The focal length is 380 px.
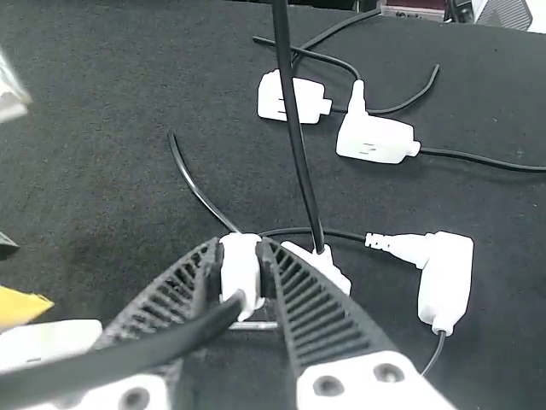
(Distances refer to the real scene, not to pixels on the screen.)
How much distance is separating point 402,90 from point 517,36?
130 mm

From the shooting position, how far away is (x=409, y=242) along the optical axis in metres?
0.226

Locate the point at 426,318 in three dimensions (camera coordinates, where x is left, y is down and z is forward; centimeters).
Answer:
(-7.7, 6.1, 20.9)

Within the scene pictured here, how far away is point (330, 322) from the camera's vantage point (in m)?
0.097

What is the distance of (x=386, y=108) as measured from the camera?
0.984 feet

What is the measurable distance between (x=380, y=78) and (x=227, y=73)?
0.125 m

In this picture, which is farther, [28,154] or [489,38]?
[489,38]

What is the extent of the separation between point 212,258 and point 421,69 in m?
0.272

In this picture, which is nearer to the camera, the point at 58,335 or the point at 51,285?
the point at 58,335

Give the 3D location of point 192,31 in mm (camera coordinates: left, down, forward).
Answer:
(81, -154, 342)

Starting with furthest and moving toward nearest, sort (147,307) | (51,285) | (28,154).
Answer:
1. (28,154)
2. (51,285)
3. (147,307)

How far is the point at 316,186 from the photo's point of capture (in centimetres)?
26.4

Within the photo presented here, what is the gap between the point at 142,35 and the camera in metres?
0.339

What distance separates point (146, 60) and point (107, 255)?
175 millimetres

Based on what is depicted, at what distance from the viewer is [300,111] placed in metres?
0.282

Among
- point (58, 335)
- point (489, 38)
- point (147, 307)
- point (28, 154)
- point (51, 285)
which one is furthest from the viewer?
point (489, 38)

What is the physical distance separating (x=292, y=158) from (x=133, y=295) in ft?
0.447

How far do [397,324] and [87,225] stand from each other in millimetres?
200

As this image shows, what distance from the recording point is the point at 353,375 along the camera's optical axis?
0.263 ft

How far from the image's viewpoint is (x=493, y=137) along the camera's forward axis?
286mm

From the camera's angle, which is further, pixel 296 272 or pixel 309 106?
pixel 309 106

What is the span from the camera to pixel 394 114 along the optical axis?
0.974ft

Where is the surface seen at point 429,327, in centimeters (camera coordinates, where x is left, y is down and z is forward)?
(-8.2, 6.9, 21.7)
